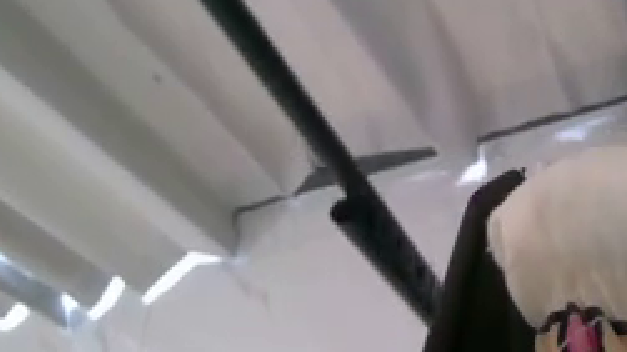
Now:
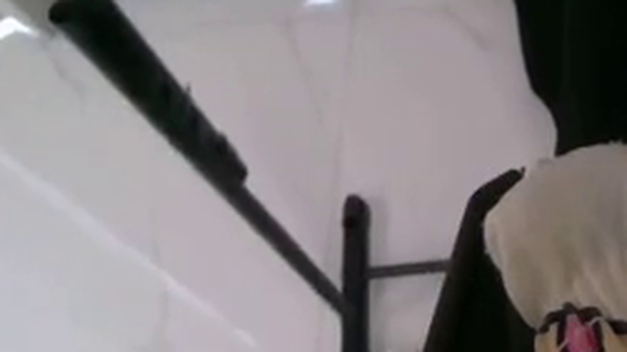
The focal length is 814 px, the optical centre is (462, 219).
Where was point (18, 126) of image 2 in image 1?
[213, 345]
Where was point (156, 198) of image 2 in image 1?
out of view
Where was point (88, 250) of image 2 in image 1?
out of view
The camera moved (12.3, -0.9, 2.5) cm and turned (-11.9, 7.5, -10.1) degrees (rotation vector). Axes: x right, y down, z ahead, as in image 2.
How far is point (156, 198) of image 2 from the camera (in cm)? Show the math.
Match in image 1: out of view, so can't triangulate
Depth by eye: about 138.7 cm
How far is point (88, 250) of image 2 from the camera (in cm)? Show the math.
Match in image 1: out of view, so can't triangulate
Depth by eye: about 136.1 cm
